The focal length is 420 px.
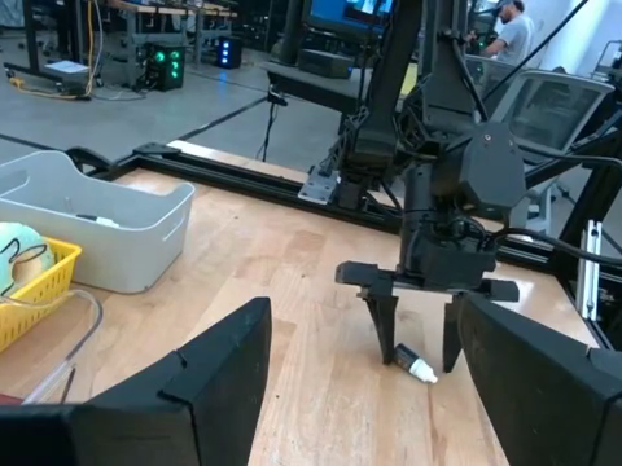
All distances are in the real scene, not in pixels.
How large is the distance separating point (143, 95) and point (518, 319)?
186.01 inches

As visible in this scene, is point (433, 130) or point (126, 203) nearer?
point (433, 130)

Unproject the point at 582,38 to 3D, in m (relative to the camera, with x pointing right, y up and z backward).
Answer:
(2.573, 1.849, -3.868)

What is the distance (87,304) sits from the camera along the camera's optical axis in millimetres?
414

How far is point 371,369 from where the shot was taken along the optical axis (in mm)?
408

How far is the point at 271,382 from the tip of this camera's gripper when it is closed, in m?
0.291

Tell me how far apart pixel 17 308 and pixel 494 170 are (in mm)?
398

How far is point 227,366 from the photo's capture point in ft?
0.240

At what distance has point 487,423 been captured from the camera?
373mm

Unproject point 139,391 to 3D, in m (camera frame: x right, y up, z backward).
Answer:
(-0.025, -0.023, -0.061)

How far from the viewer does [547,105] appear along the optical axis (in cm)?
161.6

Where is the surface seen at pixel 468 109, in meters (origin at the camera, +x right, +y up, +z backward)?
(0.157, 0.123, -0.413)

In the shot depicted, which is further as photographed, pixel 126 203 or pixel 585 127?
pixel 585 127

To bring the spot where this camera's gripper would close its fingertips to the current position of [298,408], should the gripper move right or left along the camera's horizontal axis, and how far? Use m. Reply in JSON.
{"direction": "left", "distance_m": 0.024}

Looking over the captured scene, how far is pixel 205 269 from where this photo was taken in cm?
50.3

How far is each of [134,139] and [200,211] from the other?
288.4cm

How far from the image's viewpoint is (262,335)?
0.093 metres

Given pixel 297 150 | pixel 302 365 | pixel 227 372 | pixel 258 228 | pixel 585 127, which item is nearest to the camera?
pixel 227 372

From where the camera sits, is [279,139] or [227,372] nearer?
[227,372]

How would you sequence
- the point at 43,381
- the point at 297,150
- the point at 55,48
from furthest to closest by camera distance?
the point at 55,48 → the point at 297,150 → the point at 43,381

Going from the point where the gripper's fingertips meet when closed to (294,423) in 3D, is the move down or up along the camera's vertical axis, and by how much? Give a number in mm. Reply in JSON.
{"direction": "down", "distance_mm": 135}

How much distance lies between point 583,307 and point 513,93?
1226 mm

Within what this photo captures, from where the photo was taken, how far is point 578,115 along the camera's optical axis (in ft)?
5.214

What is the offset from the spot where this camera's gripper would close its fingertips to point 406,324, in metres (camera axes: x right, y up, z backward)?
(0.097, -0.086, -0.375)

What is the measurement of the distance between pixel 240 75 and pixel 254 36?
1.797 feet

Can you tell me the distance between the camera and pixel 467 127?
40.5 cm

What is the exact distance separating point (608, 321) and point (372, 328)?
0.473 meters
